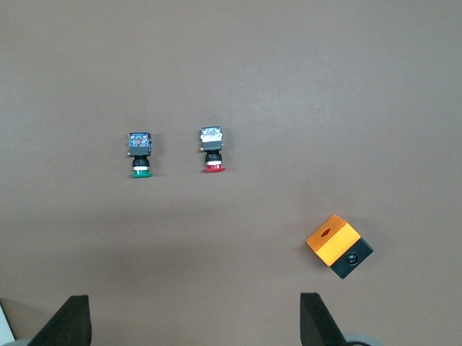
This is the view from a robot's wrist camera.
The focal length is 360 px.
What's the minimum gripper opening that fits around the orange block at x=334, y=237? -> 7.2 cm.
